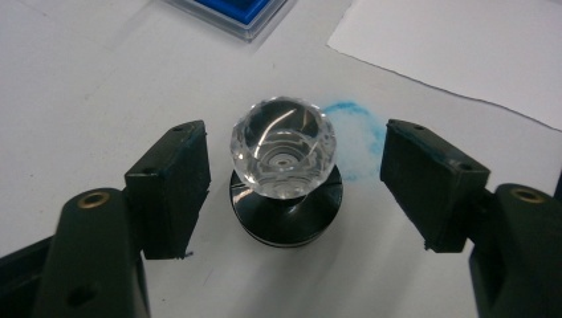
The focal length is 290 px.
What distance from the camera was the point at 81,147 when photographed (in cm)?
17.3

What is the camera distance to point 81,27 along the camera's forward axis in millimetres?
210

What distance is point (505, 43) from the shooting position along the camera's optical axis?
0.189 m

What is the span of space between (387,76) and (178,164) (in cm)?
15.1

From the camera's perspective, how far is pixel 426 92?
17.8cm

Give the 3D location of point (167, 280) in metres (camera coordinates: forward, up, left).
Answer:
(0.144, -0.061, 0.057)

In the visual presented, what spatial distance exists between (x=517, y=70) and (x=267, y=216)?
183 mm

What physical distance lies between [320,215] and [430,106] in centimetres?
10.1

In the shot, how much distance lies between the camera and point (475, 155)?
0.162 m

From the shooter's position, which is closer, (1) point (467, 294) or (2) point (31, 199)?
(1) point (467, 294)

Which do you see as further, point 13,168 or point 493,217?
point 13,168

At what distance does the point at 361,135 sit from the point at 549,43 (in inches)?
5.69

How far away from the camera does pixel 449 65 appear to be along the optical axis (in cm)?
18.4

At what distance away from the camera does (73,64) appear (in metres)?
0.198

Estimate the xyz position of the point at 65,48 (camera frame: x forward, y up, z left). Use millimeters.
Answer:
(203, 79, 154)

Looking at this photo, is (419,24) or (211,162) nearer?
(211,162)

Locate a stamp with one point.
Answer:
(284, 164)

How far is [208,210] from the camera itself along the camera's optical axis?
157 millimetres
